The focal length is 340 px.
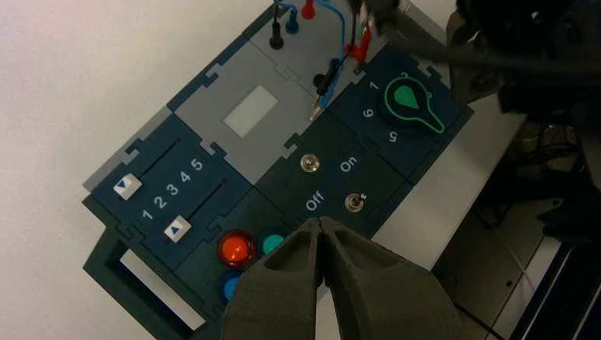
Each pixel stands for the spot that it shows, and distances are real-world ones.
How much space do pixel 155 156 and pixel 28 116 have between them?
0.200m

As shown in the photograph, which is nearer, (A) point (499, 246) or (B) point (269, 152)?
(B) point (269, 152)

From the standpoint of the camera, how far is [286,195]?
0.299 meters

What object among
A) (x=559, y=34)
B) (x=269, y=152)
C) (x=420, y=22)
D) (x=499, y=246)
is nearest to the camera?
(x=559, y=34)

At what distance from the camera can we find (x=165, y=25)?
1.322ft

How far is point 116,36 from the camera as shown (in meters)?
0.395

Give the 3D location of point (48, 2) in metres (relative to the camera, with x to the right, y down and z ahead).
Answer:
(-0.300, -0.199, 0.394)

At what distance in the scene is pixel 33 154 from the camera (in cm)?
36.5

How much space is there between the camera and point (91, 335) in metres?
0.341

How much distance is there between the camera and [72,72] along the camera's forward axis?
1.259 feet

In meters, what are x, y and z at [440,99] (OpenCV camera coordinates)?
(0.136, -0.068, 0.326)

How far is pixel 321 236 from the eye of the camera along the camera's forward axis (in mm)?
123

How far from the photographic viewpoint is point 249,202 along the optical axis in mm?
295

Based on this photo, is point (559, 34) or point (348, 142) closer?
point (559, 34)

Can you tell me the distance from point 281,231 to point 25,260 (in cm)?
28.1

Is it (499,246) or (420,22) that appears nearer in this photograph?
(420,22)

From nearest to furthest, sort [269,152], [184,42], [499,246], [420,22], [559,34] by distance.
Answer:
[559,34], [269,152], [420,22], [184,42], [499,246]

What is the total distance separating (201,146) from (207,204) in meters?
0.051

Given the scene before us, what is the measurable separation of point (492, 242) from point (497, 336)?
0.170 metres

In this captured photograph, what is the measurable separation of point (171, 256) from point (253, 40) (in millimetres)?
210

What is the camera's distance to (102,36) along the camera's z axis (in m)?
0.394

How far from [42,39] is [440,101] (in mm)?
449

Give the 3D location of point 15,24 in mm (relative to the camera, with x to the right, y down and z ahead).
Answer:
(-333, -170, 386)
